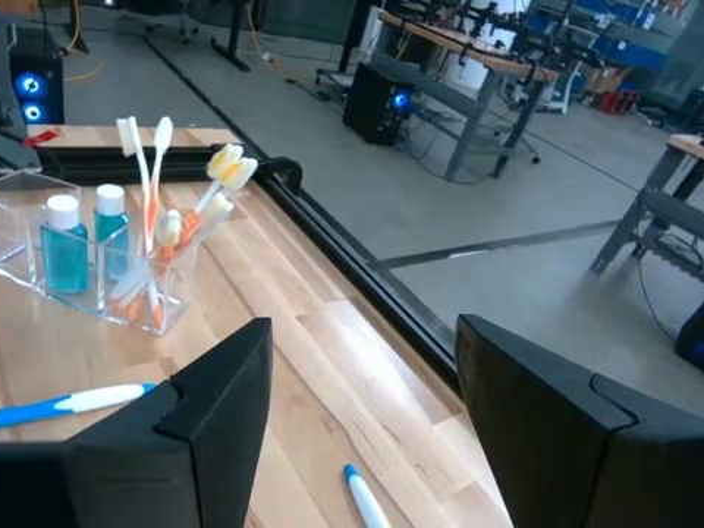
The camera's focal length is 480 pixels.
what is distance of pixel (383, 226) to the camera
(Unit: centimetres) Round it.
259 centimetres

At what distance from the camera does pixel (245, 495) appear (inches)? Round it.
3 inches

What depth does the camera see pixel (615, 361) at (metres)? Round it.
2.17 metres

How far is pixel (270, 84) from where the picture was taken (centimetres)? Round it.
419 centimetres

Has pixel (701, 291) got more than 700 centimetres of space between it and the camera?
No

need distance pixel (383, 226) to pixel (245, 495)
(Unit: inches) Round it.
99 inches

